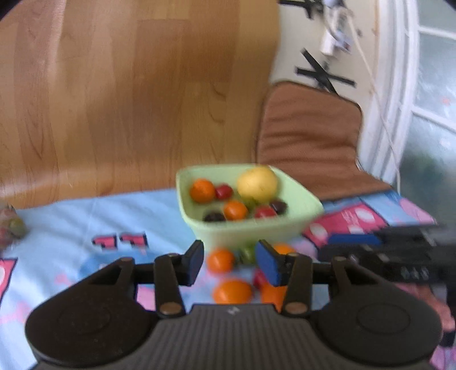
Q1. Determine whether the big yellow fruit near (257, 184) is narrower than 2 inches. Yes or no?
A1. no

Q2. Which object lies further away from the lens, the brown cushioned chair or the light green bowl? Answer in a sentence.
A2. My answer is the brown cushioned chair.

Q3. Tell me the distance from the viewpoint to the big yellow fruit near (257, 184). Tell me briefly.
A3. Roughly 12.2 inches from the viewpoint.

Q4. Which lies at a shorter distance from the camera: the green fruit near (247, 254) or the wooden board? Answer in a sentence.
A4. The green fruit is closest.

